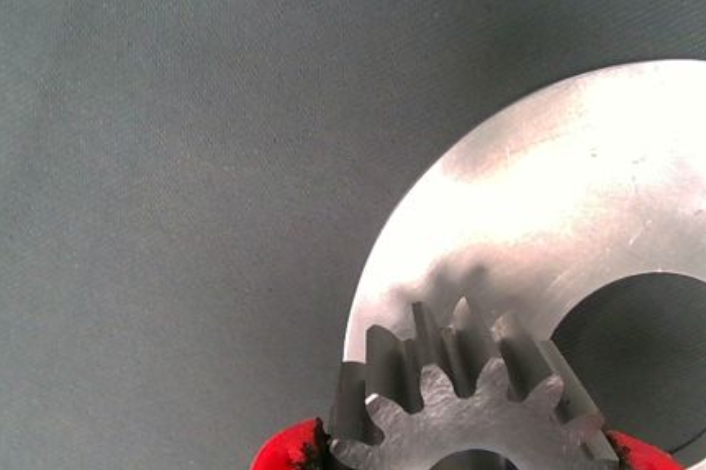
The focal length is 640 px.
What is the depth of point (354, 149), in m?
0.135
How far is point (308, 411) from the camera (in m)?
0.149
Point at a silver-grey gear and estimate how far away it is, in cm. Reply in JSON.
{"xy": [467, 426], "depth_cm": 8.5}
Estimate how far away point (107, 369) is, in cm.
14.6
